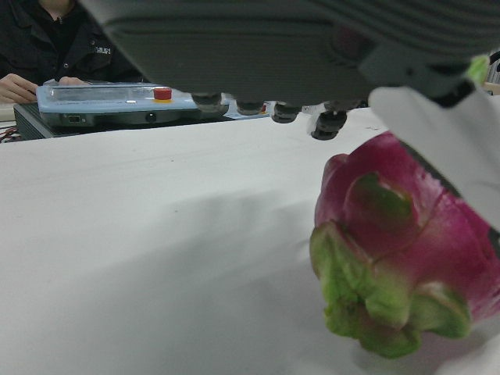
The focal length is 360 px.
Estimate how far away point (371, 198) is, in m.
0.151
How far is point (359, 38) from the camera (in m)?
0.078
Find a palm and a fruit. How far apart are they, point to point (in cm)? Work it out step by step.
Palm: pixel (273, 47), depth ~ 8.2 cm
Fruit: pixel (398, 266), depth ~ 14.3 cm
Offset in the image plane ~ 8.2 cm
Depth offset = 14.3 - 8.2 = 6.1 cm
Straight-line distance = sqrt(offset in the image plane**2 + depth offset**2) = sqrt(8.2**2 + 6.1**2) = 10.2 cm
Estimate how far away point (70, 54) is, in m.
1.143
